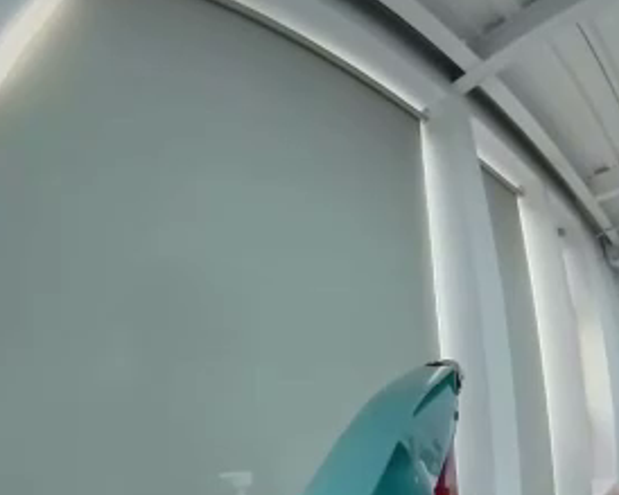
> Which is further off, the point at (482,444) or the point at (339,159)?
Options: the point at (339,159) | the point at (482,444)
the point at (339,159)
> How much farther from the camera is the point at (310,186) than the point at (109,448)?
Options: 56.3 cm | 39.9 cm | 112.5 cm | 79.6 cm
56.3 cm
> Camera distance of the point at (489,148)?
Options: 335.9 cm | 183.3 cm
183.3 cm
> What distance is the point at (437,353) from the camera at?
Options: 116.3 cm | 166.8 cm
116.3 cm
> distance from camera to the point at (360,195)?
Options: 125.7 cm | 249.8 cm | 63.2 cm
125.7 cm
> What's the straight distance from the point at (109,448) over to the point at (310,186)?
Options: 90.9 cm | 157.5 cm
90.9 cm
